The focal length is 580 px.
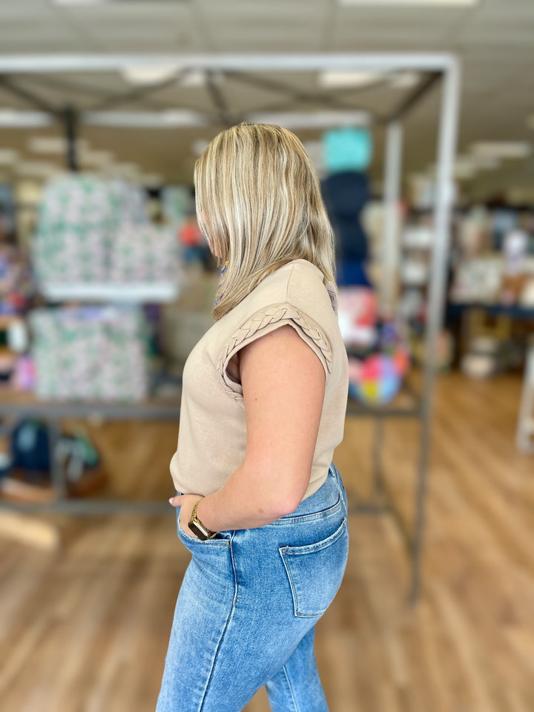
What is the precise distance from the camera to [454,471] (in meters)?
3.88

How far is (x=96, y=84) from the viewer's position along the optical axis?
21.1 ft

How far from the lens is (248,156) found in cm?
71

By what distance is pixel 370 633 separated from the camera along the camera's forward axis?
219 cm

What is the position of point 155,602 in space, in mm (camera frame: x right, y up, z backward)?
(-454, -1004, -2357)

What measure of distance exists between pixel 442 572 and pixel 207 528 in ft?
7.09

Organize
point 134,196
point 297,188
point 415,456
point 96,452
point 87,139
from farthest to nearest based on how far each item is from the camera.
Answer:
point 87,139
point 415,456
point 96,452
point 134,196
point 297,188

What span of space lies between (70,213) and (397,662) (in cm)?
197

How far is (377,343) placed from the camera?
90.5 inches

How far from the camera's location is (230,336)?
2.35ft

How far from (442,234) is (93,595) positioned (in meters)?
1.99

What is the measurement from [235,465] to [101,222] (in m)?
1.58

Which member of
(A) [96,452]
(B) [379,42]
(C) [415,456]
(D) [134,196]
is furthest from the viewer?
(B) [379,42]

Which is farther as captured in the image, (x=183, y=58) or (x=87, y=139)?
(x=87, y=139)

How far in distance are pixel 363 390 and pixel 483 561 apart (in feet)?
3.72

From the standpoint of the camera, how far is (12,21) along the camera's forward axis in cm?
450

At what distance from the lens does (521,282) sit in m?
6.69

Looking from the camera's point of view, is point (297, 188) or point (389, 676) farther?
point (389, 676)

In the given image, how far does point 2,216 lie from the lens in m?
10.6

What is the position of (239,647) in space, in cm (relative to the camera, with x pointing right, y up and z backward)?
(-4, -43, -85)

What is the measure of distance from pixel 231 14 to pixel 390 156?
2.20 m

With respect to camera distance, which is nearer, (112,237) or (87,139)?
(112,237)

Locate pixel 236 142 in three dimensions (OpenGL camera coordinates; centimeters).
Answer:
(-4, 26, -71)
